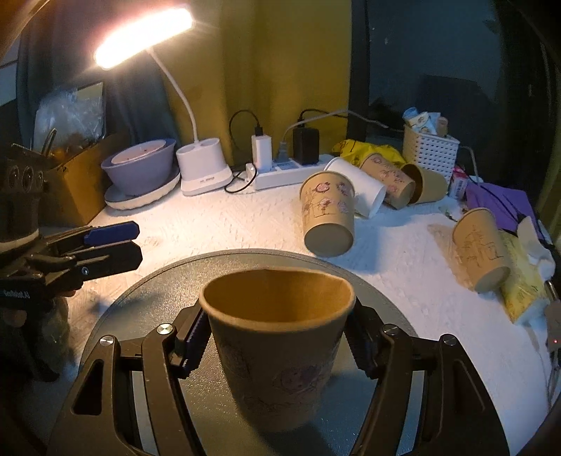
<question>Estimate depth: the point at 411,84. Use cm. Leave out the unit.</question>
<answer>39.9</answer>
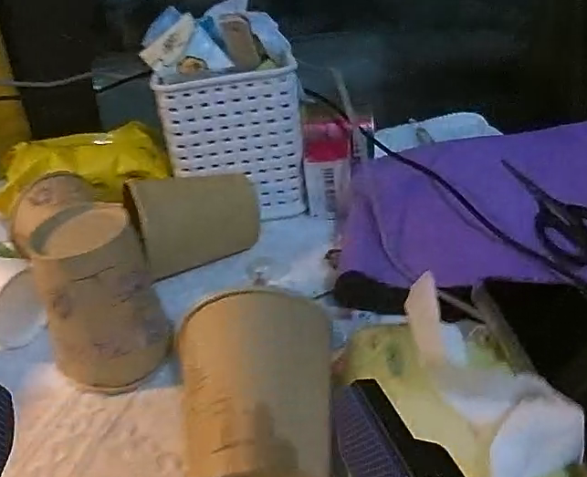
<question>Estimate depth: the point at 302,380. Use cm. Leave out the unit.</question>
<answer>21.5</answer>
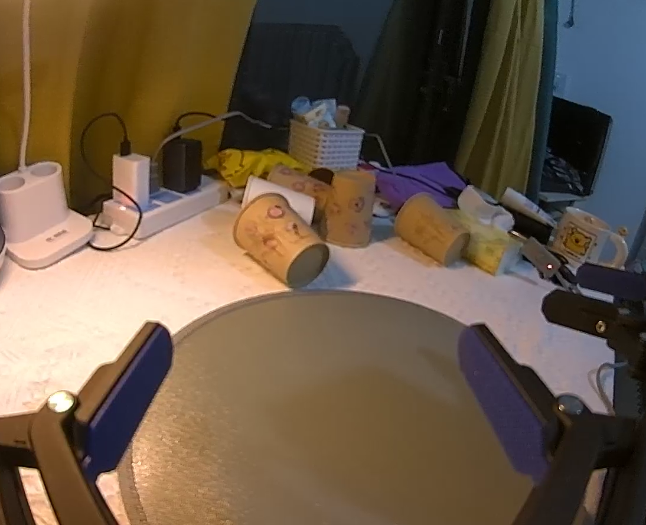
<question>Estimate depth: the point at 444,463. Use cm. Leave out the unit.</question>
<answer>19.8</answer>
